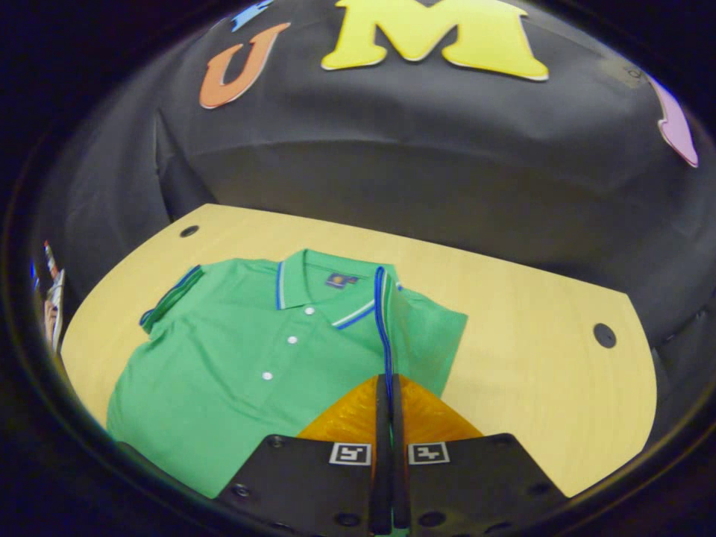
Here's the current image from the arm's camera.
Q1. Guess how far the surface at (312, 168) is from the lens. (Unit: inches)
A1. approx. 15.7 in

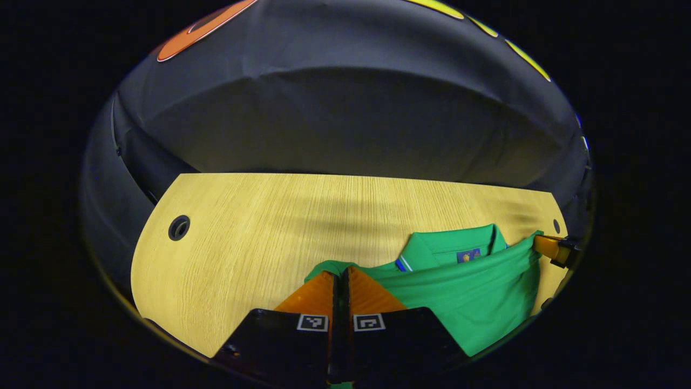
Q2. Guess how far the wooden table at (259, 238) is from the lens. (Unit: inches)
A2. approx. 7.3 in

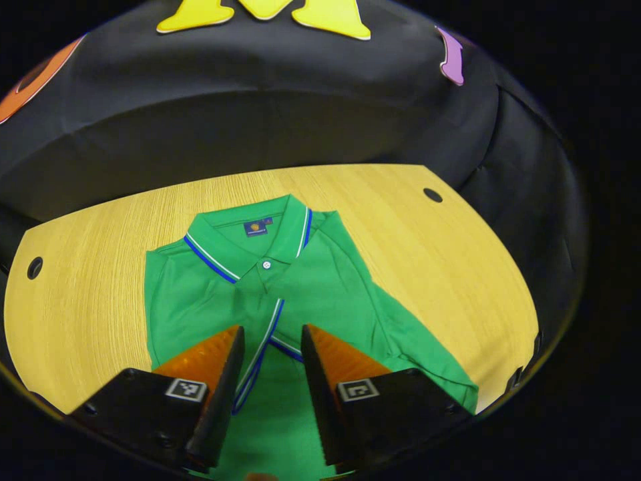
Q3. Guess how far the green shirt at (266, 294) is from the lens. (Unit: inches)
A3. approx. 8.0 in

